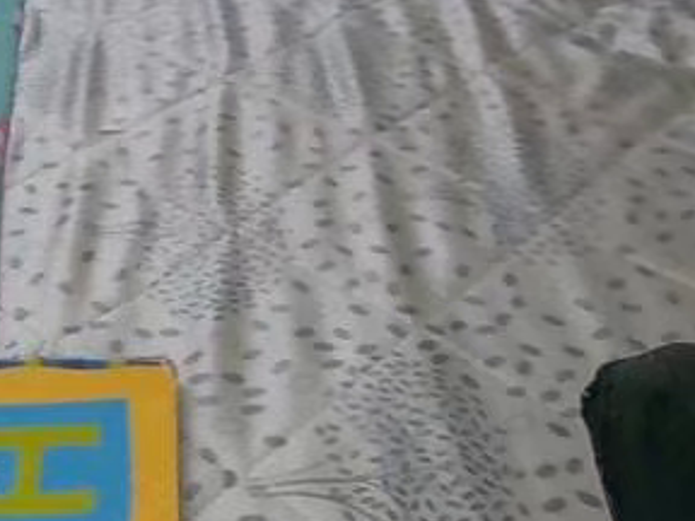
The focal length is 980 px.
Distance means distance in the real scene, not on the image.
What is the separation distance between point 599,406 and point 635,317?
310mm

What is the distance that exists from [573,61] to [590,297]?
0.678 ft

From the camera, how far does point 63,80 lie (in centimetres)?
51.5

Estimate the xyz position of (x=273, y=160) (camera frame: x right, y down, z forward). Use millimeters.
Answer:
(-35, -46, 468)

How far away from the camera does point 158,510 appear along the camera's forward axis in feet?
0.956

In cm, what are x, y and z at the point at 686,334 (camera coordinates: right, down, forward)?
(12.7, 2.9, 40.1)

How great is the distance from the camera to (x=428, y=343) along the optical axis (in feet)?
1.242

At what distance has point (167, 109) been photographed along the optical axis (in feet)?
1.641

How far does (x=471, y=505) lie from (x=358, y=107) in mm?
251

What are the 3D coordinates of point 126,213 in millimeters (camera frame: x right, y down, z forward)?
(-97, -20, 427)

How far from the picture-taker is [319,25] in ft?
1.925

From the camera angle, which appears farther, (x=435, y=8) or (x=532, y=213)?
(x=435, y=8)

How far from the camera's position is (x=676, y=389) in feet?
0.304

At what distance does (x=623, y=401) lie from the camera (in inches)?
3.95

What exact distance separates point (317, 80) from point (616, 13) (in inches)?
8.02

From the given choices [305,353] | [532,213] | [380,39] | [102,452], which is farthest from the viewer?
[380,39]

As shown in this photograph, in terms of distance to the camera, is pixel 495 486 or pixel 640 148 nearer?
pixel 495 486

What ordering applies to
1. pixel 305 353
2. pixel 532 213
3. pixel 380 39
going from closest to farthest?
1. pixel 305 353
2. pixel 532 213
3. pixel 380 39

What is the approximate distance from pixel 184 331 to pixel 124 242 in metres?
0.062

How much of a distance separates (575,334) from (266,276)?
0.121 metres

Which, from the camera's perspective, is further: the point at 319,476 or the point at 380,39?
the point at 380,39

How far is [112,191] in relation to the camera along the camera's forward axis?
0.439 meters

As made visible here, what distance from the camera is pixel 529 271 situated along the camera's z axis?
0.421 meters
